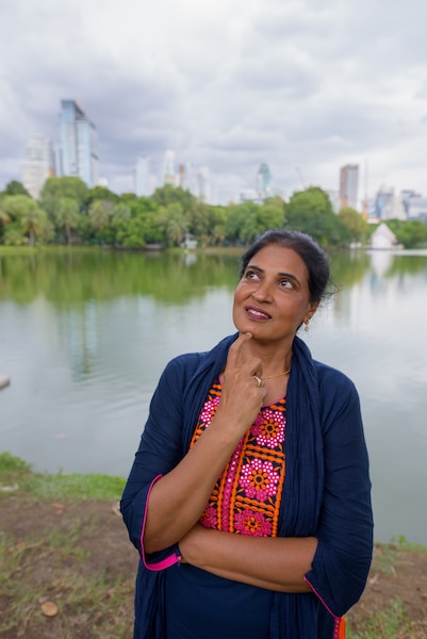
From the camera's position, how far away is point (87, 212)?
59.8 metres

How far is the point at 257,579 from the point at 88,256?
146 feet

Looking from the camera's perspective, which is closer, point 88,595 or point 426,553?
point 88,595

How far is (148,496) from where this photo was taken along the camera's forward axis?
1242mm

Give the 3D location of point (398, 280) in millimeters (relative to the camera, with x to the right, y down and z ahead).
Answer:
(9918, -2086, 24567)

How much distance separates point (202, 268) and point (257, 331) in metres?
29.3

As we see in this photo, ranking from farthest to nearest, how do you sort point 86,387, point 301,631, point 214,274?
point 214,274 → point 86,387 → point 301,631

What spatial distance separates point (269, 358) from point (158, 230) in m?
53.4

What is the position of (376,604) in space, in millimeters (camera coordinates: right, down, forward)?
(878, 1533, 2485)

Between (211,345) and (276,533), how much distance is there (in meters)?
8.99

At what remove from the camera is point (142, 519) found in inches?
48.8

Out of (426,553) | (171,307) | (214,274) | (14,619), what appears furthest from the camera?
(214,274)

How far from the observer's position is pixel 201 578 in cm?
127

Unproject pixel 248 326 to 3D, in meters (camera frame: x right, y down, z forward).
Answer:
(0.10, 0.02, 1.37)

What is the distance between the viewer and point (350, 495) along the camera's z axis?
1.23 metres

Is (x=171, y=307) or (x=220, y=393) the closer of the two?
(x=220, y=393)

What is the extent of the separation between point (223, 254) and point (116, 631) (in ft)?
170

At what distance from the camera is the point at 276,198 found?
65616mm

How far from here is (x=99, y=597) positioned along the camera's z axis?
2467mm

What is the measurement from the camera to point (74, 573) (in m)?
2.65

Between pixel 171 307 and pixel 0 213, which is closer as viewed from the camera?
pixel 171 307

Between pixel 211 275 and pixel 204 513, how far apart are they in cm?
2514

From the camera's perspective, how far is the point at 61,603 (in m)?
2.40
